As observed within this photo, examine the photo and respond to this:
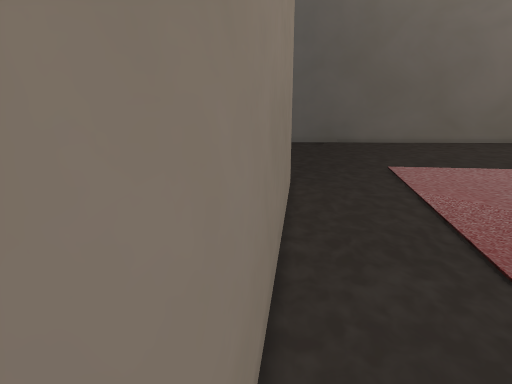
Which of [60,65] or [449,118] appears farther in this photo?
[449,118]

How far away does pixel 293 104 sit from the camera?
5.899 feet

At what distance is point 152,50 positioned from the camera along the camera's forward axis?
7.5 centimetres

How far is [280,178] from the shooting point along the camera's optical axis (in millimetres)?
554

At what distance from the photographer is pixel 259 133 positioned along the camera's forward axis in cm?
26.3

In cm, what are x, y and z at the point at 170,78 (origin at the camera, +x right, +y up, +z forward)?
(-3.0, 4.0, 8.5)

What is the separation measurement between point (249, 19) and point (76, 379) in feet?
0.770

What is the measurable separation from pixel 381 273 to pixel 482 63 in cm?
180.3

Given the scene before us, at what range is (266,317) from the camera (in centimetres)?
39.9

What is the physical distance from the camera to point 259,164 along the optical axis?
0.271m

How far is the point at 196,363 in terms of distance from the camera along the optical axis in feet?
0.390

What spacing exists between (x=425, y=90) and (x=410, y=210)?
128.2 centimetres

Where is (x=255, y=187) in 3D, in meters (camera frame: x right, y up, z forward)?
(-0.001, 0.005, 0.253)

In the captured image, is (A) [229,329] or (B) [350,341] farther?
(B) [350,341]

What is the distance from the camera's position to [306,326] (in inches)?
16.06

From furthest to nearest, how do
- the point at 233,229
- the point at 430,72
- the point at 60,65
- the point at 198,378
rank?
the point at 430,72 → the point at 233,229 → the point at 198,378 → the point at 60,65

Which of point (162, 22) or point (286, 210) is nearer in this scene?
point (162, 22)

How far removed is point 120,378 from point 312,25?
1958 mm

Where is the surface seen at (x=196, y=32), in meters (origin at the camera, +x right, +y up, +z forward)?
(-0.026, 0.069, 0.104)

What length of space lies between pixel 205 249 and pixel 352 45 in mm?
1899

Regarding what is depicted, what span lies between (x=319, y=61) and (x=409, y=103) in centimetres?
68.7

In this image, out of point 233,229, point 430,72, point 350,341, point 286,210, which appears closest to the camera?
point 233,229

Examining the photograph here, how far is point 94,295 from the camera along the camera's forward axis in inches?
2.24
